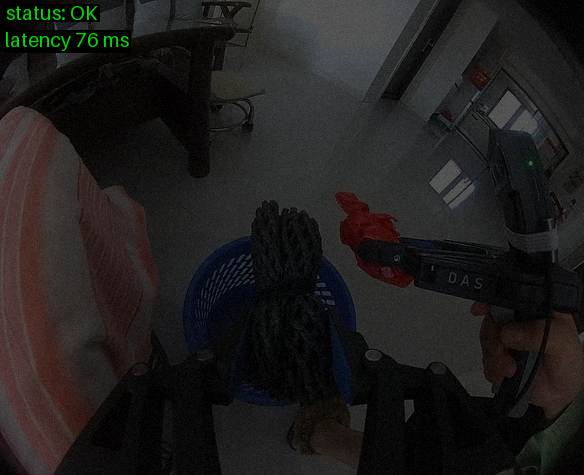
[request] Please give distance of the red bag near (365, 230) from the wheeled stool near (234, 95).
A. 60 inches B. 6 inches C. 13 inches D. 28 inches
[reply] D. 28 inches
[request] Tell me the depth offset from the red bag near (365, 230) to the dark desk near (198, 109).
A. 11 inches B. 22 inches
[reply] A. 11 inches
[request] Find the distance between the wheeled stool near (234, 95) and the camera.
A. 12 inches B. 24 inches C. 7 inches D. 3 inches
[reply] B. 24 inches
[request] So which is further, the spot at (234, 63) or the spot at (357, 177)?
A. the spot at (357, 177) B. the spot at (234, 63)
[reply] B. the spot at (234, 63)
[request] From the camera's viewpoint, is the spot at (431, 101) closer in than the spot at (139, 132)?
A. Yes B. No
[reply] B. No
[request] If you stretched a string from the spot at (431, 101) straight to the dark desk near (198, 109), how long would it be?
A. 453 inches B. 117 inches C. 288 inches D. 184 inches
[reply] B. 117 inches
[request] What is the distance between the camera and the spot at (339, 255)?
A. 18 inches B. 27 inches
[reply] B. 27 inches
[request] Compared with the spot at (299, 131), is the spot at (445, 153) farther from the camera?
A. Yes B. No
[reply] A. Yes
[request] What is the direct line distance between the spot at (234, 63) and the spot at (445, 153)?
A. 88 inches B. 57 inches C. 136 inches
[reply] A. 88 inches
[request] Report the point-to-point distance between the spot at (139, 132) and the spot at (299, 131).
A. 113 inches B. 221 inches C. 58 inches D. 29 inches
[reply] D. 29 inches
